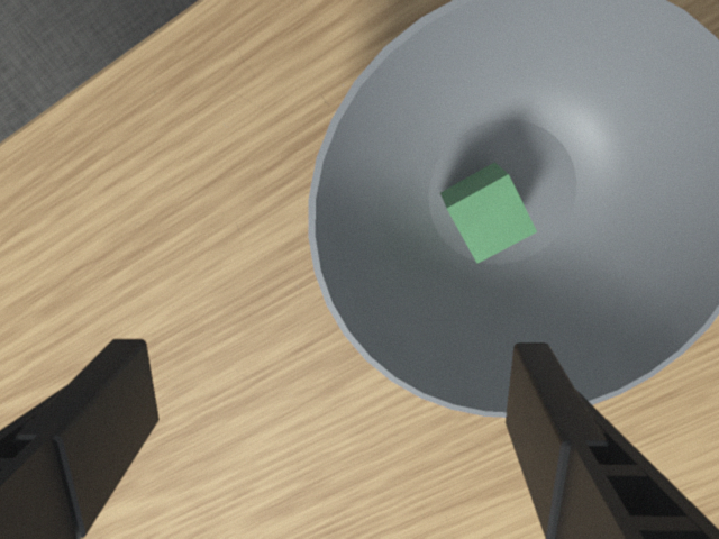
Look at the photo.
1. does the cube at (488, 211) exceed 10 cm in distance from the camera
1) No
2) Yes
2)
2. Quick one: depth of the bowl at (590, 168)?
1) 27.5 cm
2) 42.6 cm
1)
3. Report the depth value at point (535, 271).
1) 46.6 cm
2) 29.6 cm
2)
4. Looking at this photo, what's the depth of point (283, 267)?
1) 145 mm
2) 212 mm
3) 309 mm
3)
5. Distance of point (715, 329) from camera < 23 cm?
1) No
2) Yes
1)
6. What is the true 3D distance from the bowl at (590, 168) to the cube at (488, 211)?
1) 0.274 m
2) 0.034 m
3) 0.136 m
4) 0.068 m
4)
